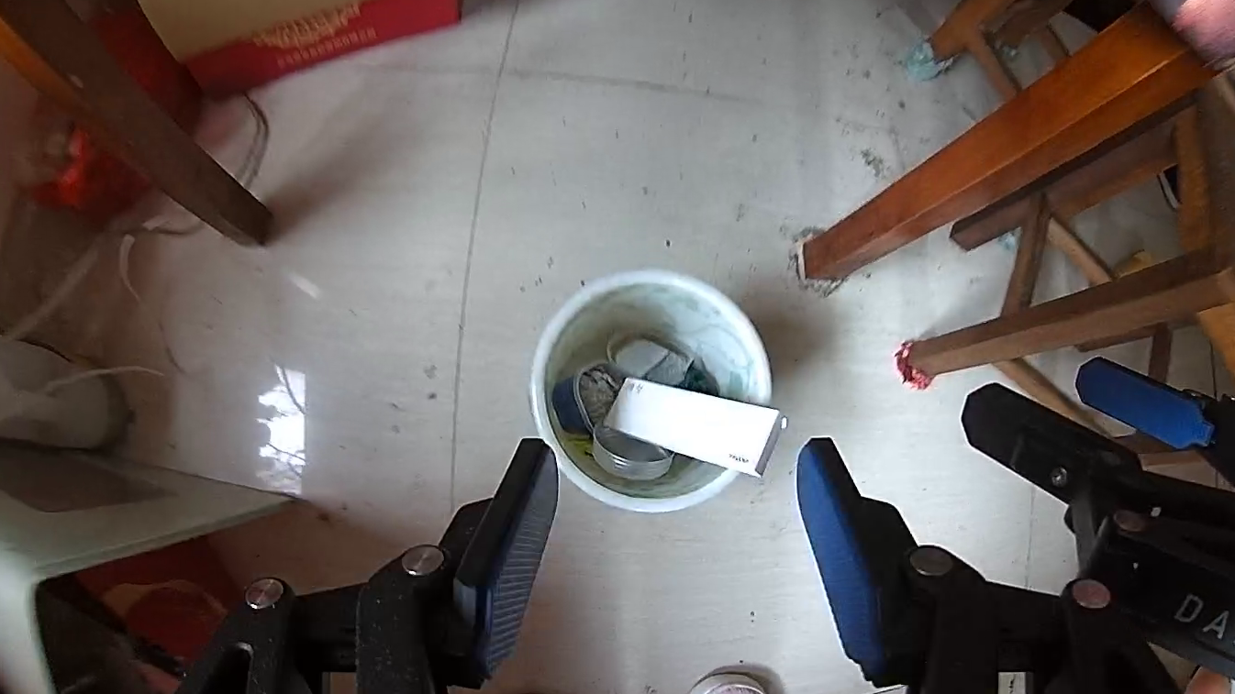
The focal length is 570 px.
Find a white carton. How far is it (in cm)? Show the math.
Location: (695, 429)
Edges: (684, 455), (703, 394)
Apparent size = sqrt((703 - 684)^2 + (455 - 394)^2) = 64 px
True size ≈ 4.6 cm
Distance = focal length * true size / apparent size = 570 * 4.6 / 64 = 41.0 cm
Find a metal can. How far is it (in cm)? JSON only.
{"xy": [626, 453], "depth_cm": 44.3}
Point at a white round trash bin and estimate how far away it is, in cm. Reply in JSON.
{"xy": [561, 332], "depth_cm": 40.6}
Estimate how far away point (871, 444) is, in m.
0.60
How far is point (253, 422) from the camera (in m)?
0.45
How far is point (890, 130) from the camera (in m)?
0.70
